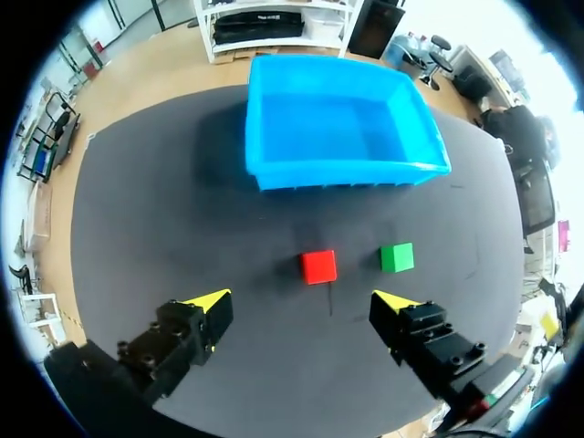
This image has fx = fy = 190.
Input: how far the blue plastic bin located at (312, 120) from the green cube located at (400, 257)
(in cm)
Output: About 20.3 centimetres.
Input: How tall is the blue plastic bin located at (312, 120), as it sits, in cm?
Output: About 7.3 centimetres.
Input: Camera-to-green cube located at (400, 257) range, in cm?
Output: About 19.0 centimetres.
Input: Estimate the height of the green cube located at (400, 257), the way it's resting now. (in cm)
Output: About 3.0 centimetres.
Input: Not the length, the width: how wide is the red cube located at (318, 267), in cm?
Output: About 3.1 centimetres.
